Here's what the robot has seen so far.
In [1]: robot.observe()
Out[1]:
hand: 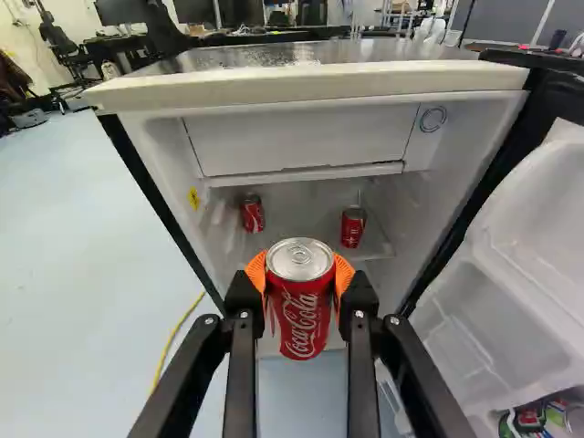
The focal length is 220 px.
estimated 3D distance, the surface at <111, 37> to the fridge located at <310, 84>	559 centimeters
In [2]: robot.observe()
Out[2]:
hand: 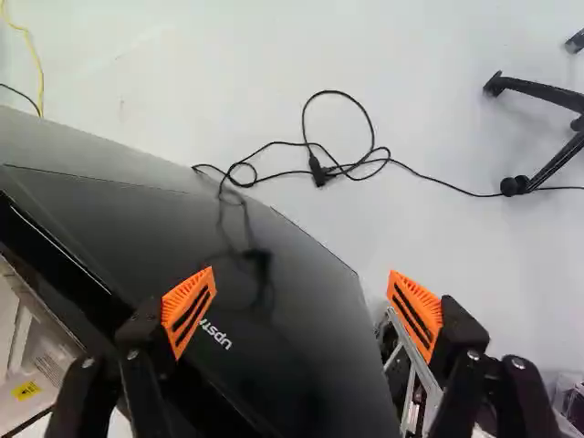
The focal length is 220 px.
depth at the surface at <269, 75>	93 centimeters
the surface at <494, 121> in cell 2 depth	79 centimeters
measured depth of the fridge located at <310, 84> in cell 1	20 centimeters
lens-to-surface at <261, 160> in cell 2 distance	95 centimeters
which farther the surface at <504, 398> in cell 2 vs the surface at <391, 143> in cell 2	The surface at <391, 143> in cell 2
